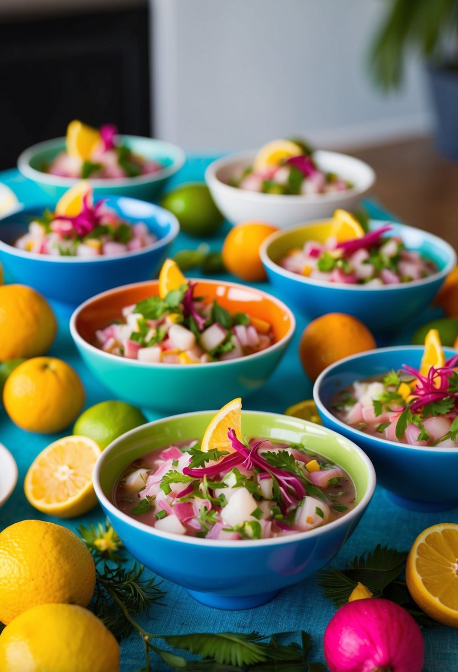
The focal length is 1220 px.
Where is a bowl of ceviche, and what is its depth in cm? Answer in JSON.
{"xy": [234, 499], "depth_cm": 69.7}
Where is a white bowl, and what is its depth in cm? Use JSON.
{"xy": [287, 204], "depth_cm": 116.1}
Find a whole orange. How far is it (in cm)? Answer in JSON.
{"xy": [332, 341], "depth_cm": 92.9}
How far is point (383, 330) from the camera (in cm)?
102.2
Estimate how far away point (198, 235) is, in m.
1.27
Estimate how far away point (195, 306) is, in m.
0.93
